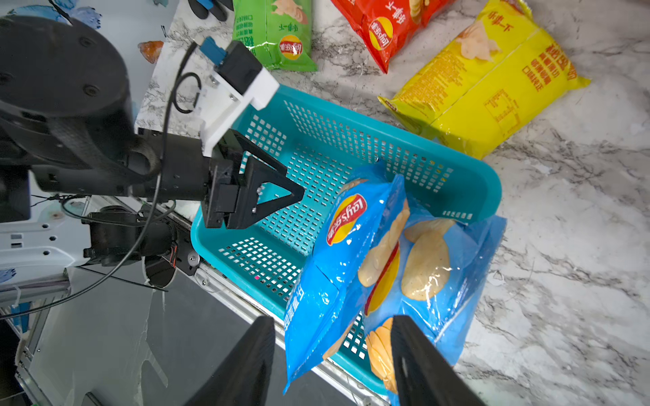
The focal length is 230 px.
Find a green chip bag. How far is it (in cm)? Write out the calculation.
Position in the image: (272, 28)
Endpoints: (233, 35), (311, 35)
Size in pixels = 311 - 233 = 78 px
Actual size ≈ 13.6 cm
Depth = focal length * actual size / size in pixels = 230 * 13.6 / 78 = 40.1 cm
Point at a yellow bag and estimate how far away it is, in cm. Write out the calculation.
Position in the image: (504, 71)
Endpoints: (447, 45), (517, 130)
Size in pixels = sqrt((517 - 447)^2 + (130 - 45)^2) = 110 px
Actual size ≈ 13.5 cm
Depth = focal length * actual size / size in pixels = 230 * 13.5 / 110 = 28.2 cm
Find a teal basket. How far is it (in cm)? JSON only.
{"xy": [321, 138], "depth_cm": 38.2}
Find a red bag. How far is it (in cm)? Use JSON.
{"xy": [387, 21], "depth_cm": 33.2}
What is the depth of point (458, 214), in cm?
28.0
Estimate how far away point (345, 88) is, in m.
0.408
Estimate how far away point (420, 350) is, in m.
0.073
